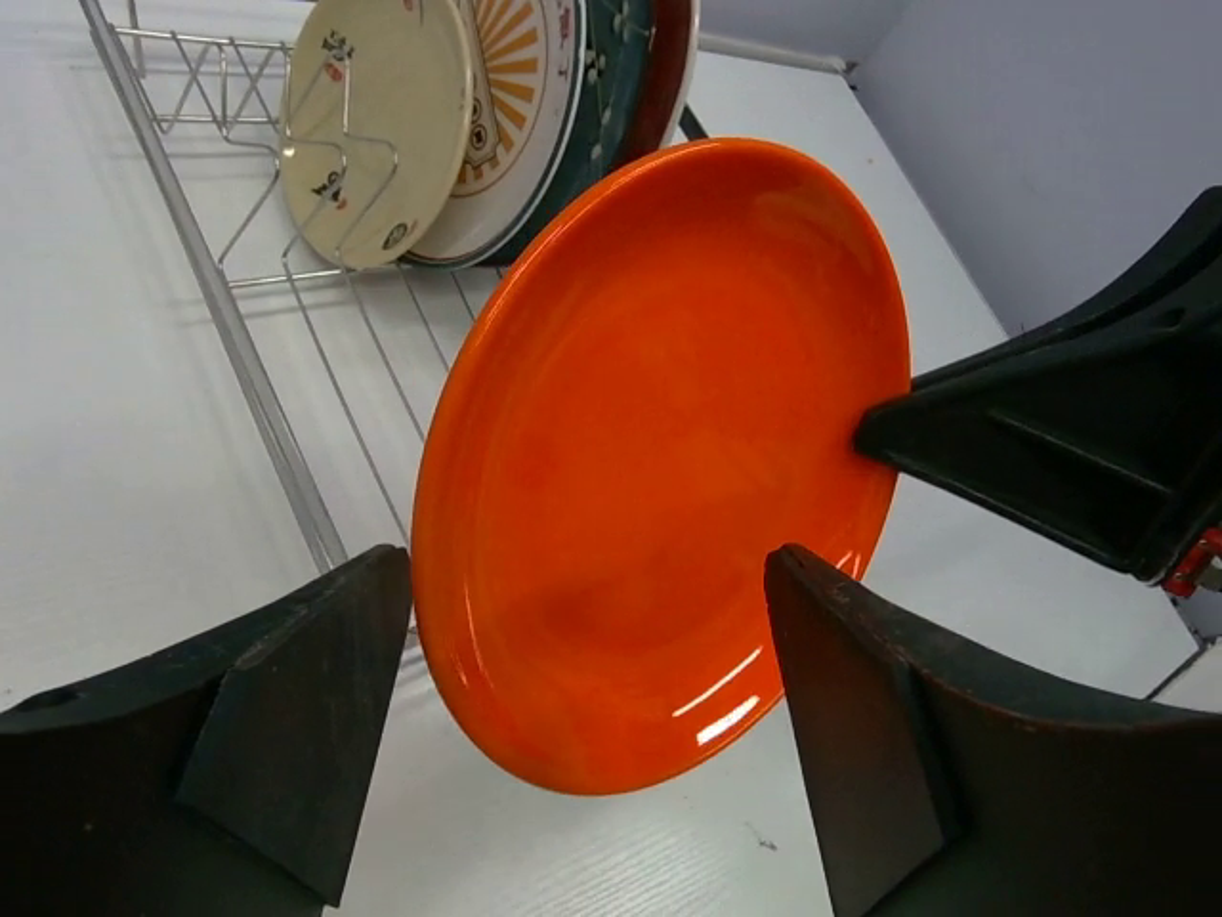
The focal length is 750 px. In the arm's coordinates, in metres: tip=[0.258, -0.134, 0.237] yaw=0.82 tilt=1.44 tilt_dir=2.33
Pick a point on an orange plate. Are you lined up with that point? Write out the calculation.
Orange plate: pixel (663, 381)
Where the gripper would land if it went straight down: (565, 570)
Gap right in the image: about 0.013 m
Gap up in the image: about 0.040 m
Image right, in the arm's axes = (cos(yaw), sin(yaw)) = (cos(0.82), sin(0.82)) = (0.682, 0.731)
Image up, in the arm's axes = (-sin(yaw), cos(yaw)) = (-0.731, 0.682)
Move = gap right * image right + gap up * image up = 0.013 * (0.682, 0.731) + 0.040 * (-0.731, 0.682) = (-0.020, 0.037) m
New position = tip + move = (0.258, -0.134) + (-0.020, 0.037) = (0.238, -0.097) m
Distance to move = sqrt((-0.020)^2 + 0.037^2) = 0.042 m
Lined up (within 0.02 m)? 0.042 >= 0.02, so no
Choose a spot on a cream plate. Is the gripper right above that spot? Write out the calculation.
Cream plate: pixel (367, 186)
Where the gripper would land if it went straight down: (565, 570)
Gap right in the image: about -0.057 m
Gap up in the image: about 0.261 m
Image right, in the arm's axes = (cos(yaw), sin(yaw)) = (cos(0.82), sin(0.82)) = (0.682, 0.731)
Image up, in the arm's axes = (-sin(yaw), cos(yaw)) = (-0.731, 0.682)
Move = gap right * image right + gap up * image up = -0.057 * (0.682, 0.731) + 0.261 * (-0.731, 0.682) = (-0.230, 0.136) m
New position = tip + move = (0.258, -0.134) + (-0.230, 0.136) = (0.028, 0.002) m
Distance to move = sqrt((-0.230)^2 + 0.136^2) = 0.267 m
Lined up (within 0.02 m)? 0.267 >= 0.02, so no
